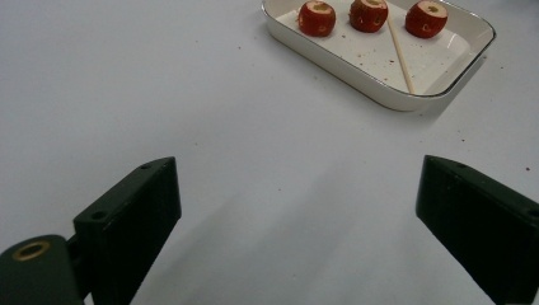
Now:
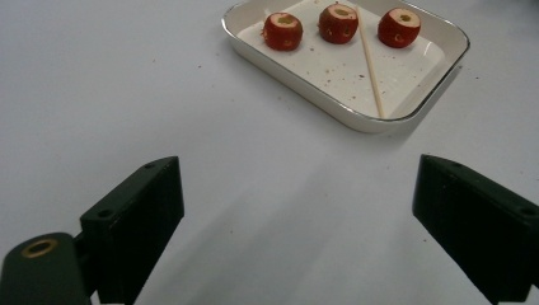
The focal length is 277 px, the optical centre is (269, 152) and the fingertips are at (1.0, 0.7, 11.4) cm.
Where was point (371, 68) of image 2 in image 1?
[400, 54]
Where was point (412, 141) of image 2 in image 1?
[442, 121]
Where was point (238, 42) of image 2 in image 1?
[276, 25]
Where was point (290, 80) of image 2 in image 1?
[327, 60]
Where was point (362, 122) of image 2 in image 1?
[397, 98]
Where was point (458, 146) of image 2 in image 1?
[487, 127]
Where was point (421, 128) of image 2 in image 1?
[450, 110]
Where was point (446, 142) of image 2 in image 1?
[475, 123]
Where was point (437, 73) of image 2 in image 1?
[463, 61]
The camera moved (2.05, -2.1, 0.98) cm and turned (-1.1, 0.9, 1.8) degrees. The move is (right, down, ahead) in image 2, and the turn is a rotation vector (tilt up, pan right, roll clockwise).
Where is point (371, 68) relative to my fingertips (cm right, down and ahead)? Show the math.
In image 1: (400, 54)
Lens distortion: small
With the camera's turn undone = (400, 54) rotated by (1.1, -0.9, -1.8) degrees = (392, 45)
Shift in y = 45 - 68 = -23 px
Pixels from centre = 45 - 152 = -107 px
Depth = (focal length * move down - pixels from centre * move ahead) / shift = (277 * (-2.1) - (-107) * 0.98) / (-23) = (-581.7 - (-104.86)) / (-23) = -476.84 / (-23) = 20.7 cm
Right of the camera = (x - centre x) * depth / focal length = (371 - 269) * 20.7 / 277 = 7.6 cm
Down from the camera = (y - centre y) * depth / focal length = (68 - 152) * 20.7 / 277 = -6.3 cm
From the fingertips = (right, down, depth) - fingertips = (7.6, -6.3, 20.7) - (1.0, 0.7, 11.4) = (6.6, -7.0, 9.3) cm
Between the fingers? no
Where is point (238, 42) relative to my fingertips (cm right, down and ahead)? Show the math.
In image 1: (276, 25)
Lens distortion: small
With the camera's turn undone = (276, 25) rotated by (1.1, -0.9, -1.8) degrees = (268, 18)
Shift in x = 268 - 238 = 30 px
Pixels from centre = 268 - 269 = -1 px
Depth = (focal length * move right - pixels from centre * move ahead) / shift = (277 * 2.05 - (-1) * 0.98) / 30 = (567.85 - (-0.98)) / 30 = 568.83 / 30 = 19.0 cm
Right of the camera = (x - centre x) * depth / focal length = (238 - 269) * 19.0 / 277 = -2.1 cm
Down from the camera = (y - centre y) * depth / focal length = (42 - 152) * 19.0 / 277 = -7.5 cm
From the fingertips = (right, down, depth) - fingertips = (-2.1, -7.5, 19.0) - (1.0, 0.7, 11.4) = (-3.1, -8.2, 7.6) cm
Between the fingers? no
